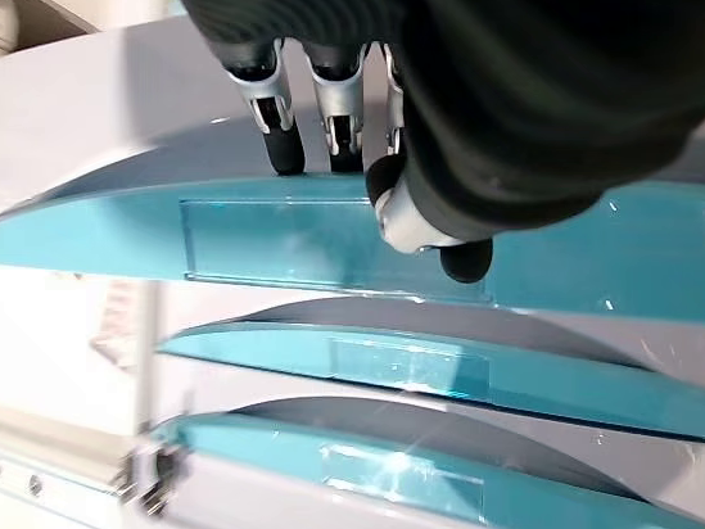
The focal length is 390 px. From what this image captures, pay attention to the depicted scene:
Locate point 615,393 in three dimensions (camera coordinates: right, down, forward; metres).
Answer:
(0.129, 0.063, 0.187)

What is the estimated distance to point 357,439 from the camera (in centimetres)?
23.9

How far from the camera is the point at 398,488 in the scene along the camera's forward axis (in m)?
0.23

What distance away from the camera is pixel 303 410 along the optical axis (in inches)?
10.25

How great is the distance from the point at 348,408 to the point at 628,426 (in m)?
0.15

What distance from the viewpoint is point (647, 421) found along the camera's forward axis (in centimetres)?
18.5

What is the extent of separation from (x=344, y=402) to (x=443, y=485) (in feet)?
0.24

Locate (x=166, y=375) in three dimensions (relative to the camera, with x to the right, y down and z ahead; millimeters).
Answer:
(-147, 88, 315)

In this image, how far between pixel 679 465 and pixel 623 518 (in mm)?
38

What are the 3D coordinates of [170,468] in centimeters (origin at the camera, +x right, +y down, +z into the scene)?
(-13.6, 15.2, 29.5)

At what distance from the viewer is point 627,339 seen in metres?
0.20

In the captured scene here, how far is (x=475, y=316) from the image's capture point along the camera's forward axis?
0.736 feet

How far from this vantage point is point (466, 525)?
21.5 cm

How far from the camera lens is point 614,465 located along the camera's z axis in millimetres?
193

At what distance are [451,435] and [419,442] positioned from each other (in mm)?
19

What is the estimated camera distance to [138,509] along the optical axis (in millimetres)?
311
